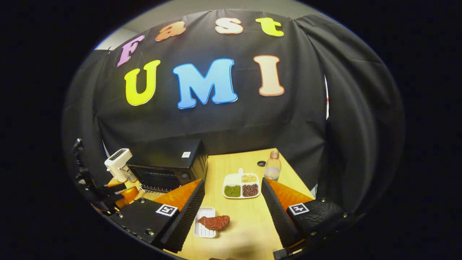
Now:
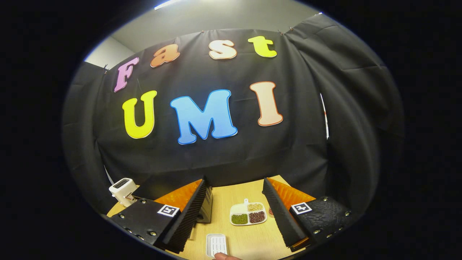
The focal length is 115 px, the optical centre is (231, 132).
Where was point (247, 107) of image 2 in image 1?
[249, 77]
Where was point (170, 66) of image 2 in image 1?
[175, 40]
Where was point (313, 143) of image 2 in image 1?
[312, 120]
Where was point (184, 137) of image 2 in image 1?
[184, 101]
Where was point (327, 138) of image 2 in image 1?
[326, 118]
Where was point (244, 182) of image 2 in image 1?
[240, 152]
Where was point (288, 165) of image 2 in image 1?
[286, 140]
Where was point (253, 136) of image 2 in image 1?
[253, 104]
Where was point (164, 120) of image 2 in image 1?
[165, 87]
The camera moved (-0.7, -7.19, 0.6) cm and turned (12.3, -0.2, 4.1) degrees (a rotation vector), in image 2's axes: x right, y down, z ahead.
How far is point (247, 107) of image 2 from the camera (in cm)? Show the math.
Match in image 1: (249, 77)
Lens distortion: too large to triangulate
Depth ≈ 61.5 cm
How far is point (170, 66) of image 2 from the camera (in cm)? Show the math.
Match in image 1: (175, 40)
Lens distortion: too large to triangulate
Depth ≈ 53.4 cm
